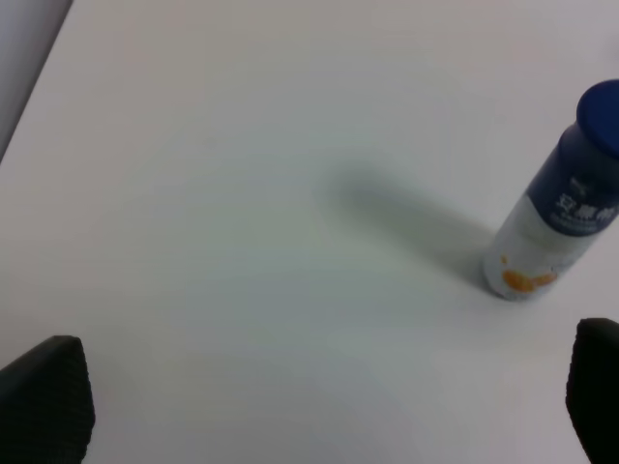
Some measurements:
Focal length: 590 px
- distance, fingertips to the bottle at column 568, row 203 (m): 0.230
